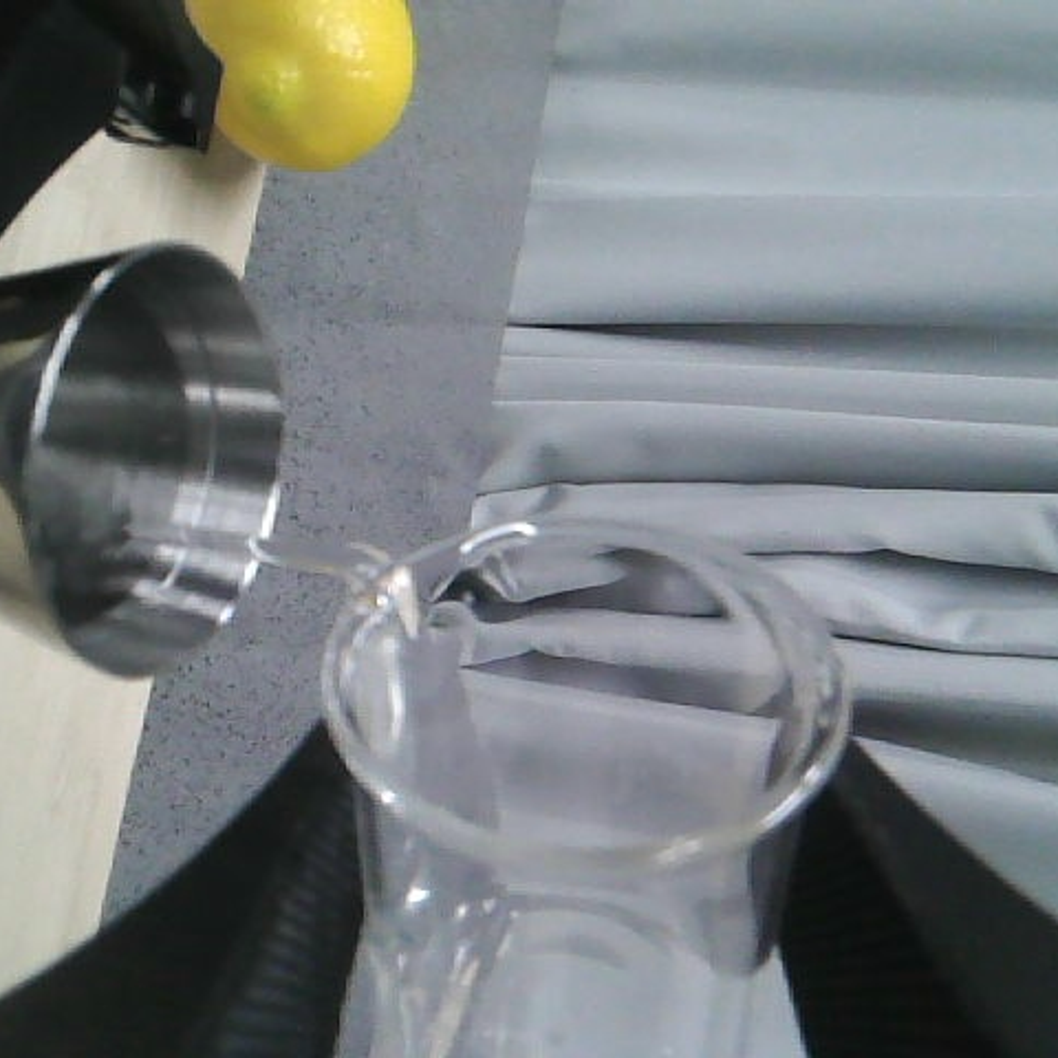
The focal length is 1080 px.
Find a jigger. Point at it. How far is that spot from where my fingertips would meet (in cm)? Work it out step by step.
Where the fingertips would meet: pixel (593, 798), depth ≈ 11.7 cm
Jigger: pixel (78, 417), depth ≈ 11.3 cm
Ahead = object depth - fingertip depth = 11.3 - 11.7 = -0.4 cm
Right of the fingertips ≈ -5.4 cm
Down from the fingertips ≈ -4.1 cm
Straight-line distance = √(ahead² + right² + down²) = √((-0.4)² + (-5.4)² + (-4.1)²) = 6.8 cm
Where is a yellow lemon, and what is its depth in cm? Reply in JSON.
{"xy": [318, 71], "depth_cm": 28.9}
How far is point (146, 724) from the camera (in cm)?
37.0
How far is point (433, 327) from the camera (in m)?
0.59
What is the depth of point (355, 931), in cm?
10.1
